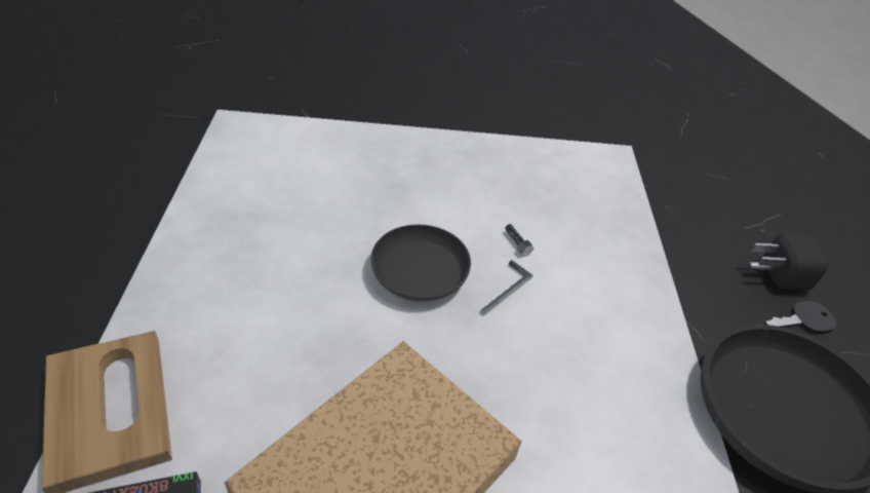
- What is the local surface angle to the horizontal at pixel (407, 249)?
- 0 degrees
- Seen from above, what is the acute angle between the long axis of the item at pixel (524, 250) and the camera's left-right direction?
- 63 degrees
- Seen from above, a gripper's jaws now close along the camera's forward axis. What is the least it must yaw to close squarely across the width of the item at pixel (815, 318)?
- 12 degrees
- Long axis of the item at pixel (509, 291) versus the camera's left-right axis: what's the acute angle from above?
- 45 degrees
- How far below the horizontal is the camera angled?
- 45 degrees
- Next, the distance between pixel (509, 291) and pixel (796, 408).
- 17 cm
